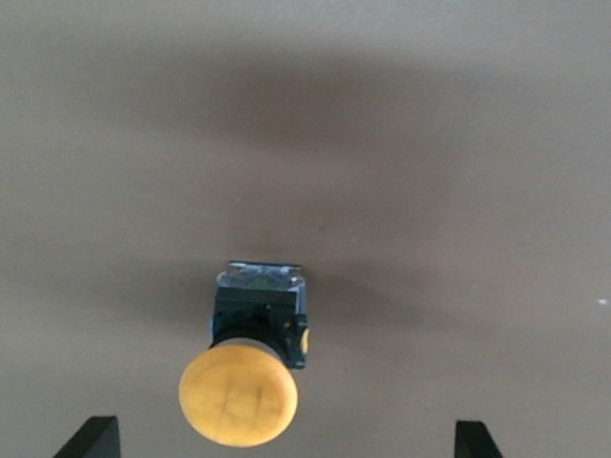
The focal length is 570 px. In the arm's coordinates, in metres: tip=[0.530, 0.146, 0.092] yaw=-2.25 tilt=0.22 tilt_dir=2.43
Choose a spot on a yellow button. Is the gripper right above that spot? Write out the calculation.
Yellow button: at (236, 388)
Going straight down, the gripper lands at: (297, 383)
Gap right in the image ≈ -0.019 m
Gap up in the image ≈ 0.001 m
Image right, in the arm's axes = (cos(yaw), sin(yaw)) = (cos(-2.25), sin(-2.25)) = (-0.628, -0.778)
Image up, in the arm's axes = (-sin(yaw), cos(yaw)) = (0.778, -0.628)
Move = gap right * image right + gap up * image up = -0.019 * (-0.628, -0.778) + 0.001 * (0.778, -0.628) = (0.013, 0.014) m
Goal = tip + move = (0.530, 0.146) + (0.013, 0.014) = (0.543, 0.160) m
Length of the move = sqrt(0.013^2 + 0.014^2) = 0.019 m
Lined up (within 0.02 m)? 0.019 < 0.02, so yes
